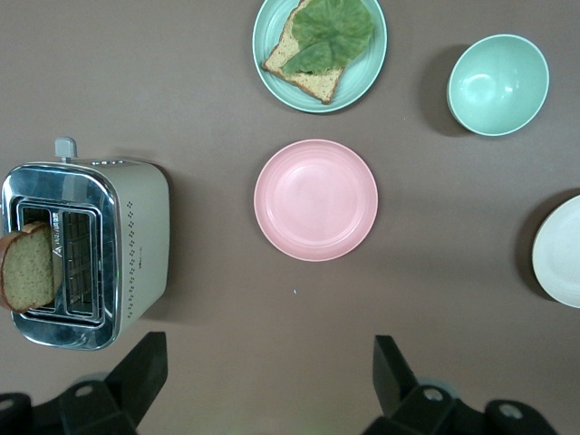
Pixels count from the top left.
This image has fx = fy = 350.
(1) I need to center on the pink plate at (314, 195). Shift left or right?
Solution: right
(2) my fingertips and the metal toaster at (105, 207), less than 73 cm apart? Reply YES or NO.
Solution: YES
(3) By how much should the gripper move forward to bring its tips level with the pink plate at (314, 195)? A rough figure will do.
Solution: about 17 in
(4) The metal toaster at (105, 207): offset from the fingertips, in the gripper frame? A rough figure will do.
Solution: 9 in to the left, 2 in up, 11 in forward
